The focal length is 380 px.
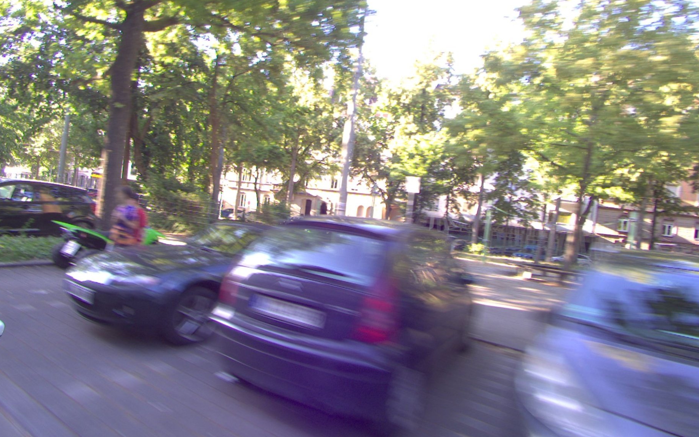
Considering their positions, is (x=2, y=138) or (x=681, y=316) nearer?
(x=681, y=316)

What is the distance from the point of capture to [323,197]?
5144 centimetres

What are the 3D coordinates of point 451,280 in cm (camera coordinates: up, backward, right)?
(-63, -392, 108)

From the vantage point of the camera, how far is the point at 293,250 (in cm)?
313

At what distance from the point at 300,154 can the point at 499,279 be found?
3473 centimetres

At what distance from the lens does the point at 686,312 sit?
3.64 meters

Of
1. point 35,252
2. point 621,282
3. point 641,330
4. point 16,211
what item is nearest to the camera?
point 621,282

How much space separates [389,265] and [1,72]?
18.0 metres

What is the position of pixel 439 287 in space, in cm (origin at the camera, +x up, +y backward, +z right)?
(-60, -332, 80)

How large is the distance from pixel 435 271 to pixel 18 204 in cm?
985

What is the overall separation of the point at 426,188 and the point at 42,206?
60.9 ft

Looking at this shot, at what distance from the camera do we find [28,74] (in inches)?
573

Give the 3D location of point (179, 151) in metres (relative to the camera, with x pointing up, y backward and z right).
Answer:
(3.44, -20.28, -9.02)

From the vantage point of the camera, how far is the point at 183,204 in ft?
50.2

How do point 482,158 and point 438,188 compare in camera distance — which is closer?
point 482,158

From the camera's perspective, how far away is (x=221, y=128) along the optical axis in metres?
19.7

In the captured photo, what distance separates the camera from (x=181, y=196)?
15.5 m

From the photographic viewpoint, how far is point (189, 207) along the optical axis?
1519 centimetres

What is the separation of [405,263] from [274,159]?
23.9 meters

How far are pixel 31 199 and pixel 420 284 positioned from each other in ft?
32.4

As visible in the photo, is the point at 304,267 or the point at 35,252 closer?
the point at 304,267

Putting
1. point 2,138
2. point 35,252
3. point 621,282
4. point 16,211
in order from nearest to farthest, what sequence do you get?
point 621,282 → point 35,252 → point 16,211 → point 2,138

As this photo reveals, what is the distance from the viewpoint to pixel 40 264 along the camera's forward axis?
6.81 meters
